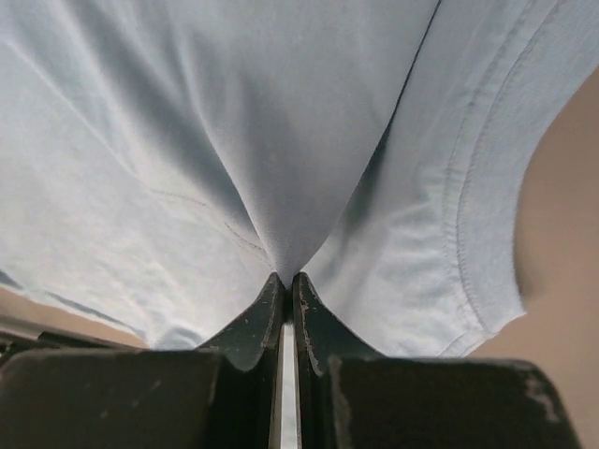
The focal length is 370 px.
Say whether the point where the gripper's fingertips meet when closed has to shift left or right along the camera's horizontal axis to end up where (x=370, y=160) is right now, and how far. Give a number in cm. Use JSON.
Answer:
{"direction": "right", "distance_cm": 3.3}

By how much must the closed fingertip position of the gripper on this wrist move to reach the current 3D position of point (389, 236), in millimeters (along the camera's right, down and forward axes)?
(46, -16, 24)

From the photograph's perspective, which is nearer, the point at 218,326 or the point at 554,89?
the point at 554,89

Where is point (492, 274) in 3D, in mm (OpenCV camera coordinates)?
(86, 21, 163)

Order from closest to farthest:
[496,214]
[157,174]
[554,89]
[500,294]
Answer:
[554,89] < [496,214] < [500,294] < [157,174]

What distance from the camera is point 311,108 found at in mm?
150

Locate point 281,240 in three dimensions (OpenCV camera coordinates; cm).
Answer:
(-0.8, 0.6, 16.6)

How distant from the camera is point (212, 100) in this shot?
0.534ft

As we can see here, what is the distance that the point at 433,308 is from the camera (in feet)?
0.62

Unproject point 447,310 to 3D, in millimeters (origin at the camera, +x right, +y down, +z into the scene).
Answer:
(76, 42, 187)

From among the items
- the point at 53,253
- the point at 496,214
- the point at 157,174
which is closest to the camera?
the point at 496,214

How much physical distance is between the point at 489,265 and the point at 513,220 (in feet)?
0.08

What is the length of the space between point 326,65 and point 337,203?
0.195ft

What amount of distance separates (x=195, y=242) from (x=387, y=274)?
0.12 meters

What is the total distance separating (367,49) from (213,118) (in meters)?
0.08

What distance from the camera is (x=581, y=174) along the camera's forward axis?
128 mm

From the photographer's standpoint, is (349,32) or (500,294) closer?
(349,32)

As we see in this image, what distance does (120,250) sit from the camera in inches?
10.80

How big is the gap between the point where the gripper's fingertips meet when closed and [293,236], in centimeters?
2.4

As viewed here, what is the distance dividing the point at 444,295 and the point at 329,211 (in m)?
0.07

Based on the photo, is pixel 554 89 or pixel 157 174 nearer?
pixel 554 89

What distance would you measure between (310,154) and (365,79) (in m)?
0.04

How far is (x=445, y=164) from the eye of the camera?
142mm

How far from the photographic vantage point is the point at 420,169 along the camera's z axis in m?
0.15

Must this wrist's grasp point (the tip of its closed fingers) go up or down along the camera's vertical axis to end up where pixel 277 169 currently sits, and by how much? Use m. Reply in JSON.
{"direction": "up", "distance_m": 0.047}

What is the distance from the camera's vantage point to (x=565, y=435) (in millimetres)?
31

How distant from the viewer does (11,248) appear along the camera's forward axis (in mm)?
348
